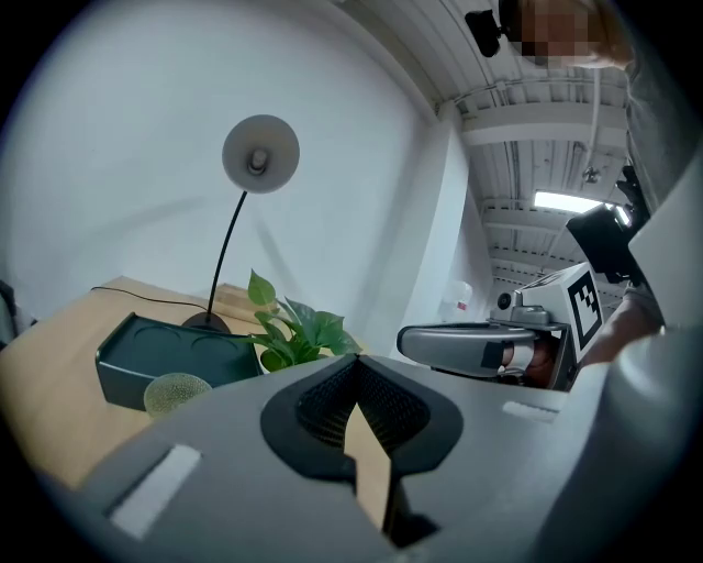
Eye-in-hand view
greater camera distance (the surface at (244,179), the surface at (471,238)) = the surface at (471,238)
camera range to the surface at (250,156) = 26.2 cm
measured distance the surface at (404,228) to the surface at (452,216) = 43.8 cm
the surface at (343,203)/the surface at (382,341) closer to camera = the surface at (343,203)
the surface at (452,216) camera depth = 114.0 cm
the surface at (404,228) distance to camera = 109.6 cm
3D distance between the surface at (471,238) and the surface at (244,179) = 300.1 cm
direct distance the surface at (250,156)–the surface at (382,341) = 107.5 cm
